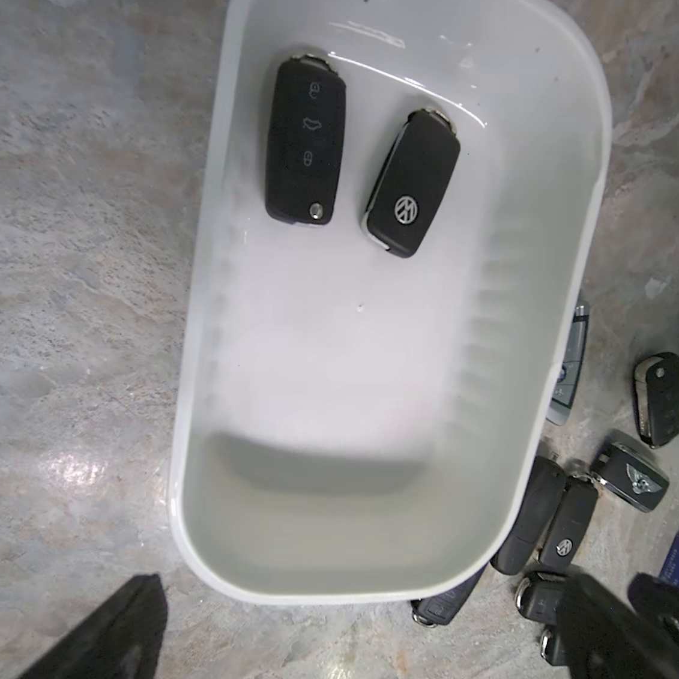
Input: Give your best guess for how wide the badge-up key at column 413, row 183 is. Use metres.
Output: 0.034 metres, roughly.
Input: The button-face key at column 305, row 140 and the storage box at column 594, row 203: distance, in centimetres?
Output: The distance is about 13.2 centimetres.
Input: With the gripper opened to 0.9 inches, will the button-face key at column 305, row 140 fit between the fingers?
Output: no
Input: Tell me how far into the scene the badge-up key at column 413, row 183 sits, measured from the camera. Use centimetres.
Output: Depth: 20.2 centimetres.
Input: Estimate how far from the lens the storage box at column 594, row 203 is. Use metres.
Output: Roughly 0.179 metres from the viewpoint.
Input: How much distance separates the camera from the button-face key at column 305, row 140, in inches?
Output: Somewhere near 7.2 inches.
